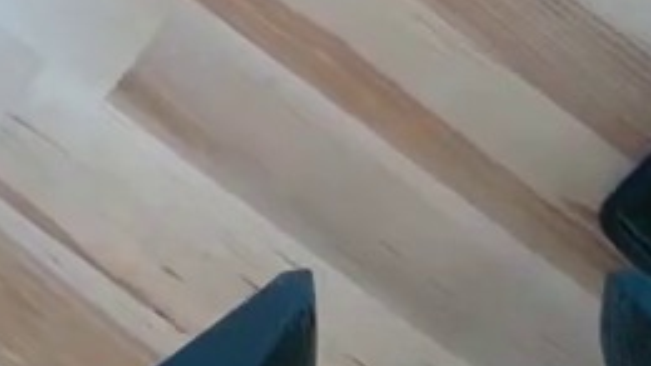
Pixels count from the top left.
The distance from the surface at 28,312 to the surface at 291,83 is 11.4 centimetres.
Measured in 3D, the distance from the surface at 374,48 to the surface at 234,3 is 4.9 centimetres.
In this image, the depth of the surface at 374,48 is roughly 27.0 centimetres.
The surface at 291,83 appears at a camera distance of 27.1 centimetres.
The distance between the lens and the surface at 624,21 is 26.7 centimetres.
